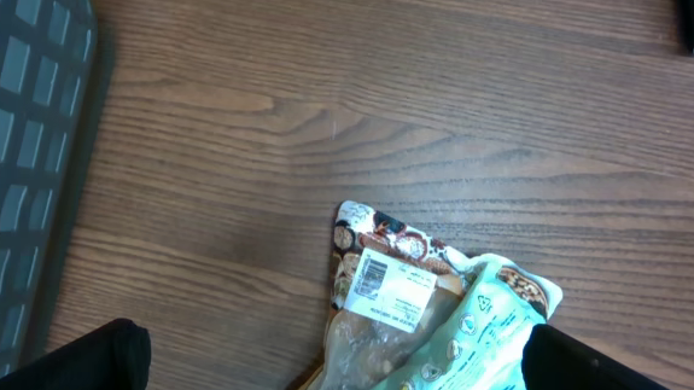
Camera-to-white barcode label at (x=392, y=286) range? Tell me briefly. Close to 24.0 centimeters.
Camera-to-packet at (x=403, y=353) range? Tell me briefly. Close to 23.5 centimeters.
Is my end effector aligned on the packet at (x=403, y=353) inside 5 centimeters? no
